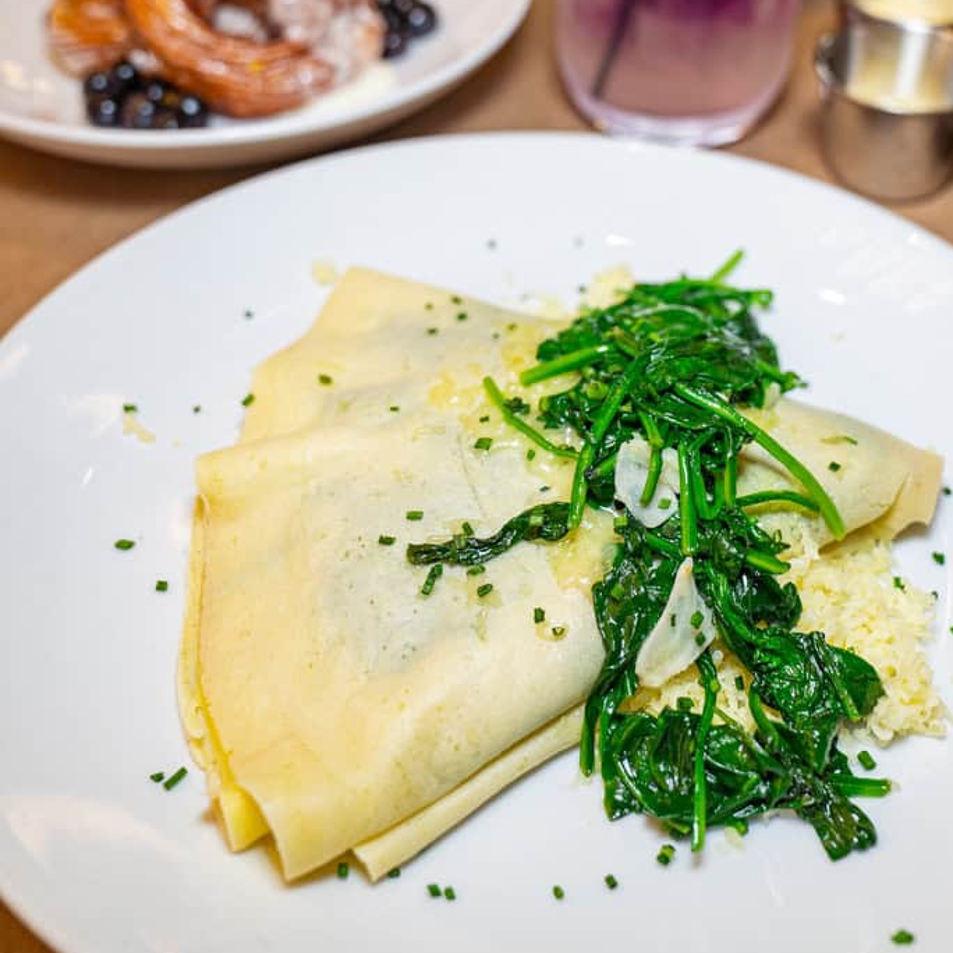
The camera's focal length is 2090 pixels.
From the viewpoint of this photo, the glazed cruller pastry @ column 225, row 16 is 70.8 cm away.
From the viewpoint of this photo, the metal ramekin @ column 881, row 113 is 64.1 cm away.
From the viewpoint of this photo, the folded crepe is 50.2 cm away.
From the viewpoint of this photo, point column 675, row 215 is 62.5 cm away.
From the viewpoint of this photo, point column 787, row 470 is 52.6 cm away.
